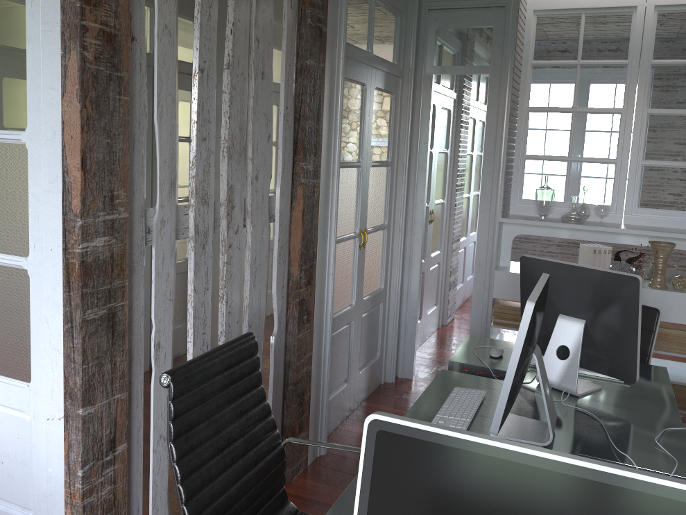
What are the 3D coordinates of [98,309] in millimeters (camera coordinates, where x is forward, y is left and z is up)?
(1715, 677, -143)

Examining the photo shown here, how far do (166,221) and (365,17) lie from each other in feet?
6.42

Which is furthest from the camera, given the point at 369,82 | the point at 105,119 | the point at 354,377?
the point at 354,377

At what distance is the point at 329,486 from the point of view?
3.02 meters

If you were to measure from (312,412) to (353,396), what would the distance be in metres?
0.70

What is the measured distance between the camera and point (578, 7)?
155 inches

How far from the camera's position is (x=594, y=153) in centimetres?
406

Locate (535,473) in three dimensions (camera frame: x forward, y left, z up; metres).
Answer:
(0.86, -0.26, -0.30)

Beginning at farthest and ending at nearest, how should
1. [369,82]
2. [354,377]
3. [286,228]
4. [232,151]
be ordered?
[354,377], [369,82], [286,228], [232,151]

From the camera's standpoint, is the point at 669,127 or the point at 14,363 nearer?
the point at 14,363

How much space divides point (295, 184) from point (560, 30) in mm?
2400

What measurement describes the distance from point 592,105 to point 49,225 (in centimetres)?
342

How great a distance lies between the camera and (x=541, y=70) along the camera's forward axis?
4117 mm

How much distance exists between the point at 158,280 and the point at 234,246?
0.44m

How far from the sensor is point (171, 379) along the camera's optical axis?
62.6 inches

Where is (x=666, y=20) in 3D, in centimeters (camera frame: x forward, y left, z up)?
(378, -204, 149)

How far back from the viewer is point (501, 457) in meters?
0.88

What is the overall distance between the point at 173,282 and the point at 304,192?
897 millimetres

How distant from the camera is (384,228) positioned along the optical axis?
4.04 m

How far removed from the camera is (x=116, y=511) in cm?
189

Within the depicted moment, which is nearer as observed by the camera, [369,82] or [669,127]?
[369,82]

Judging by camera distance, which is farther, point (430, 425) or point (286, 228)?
point (286, 228)

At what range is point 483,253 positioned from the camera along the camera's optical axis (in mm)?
4098
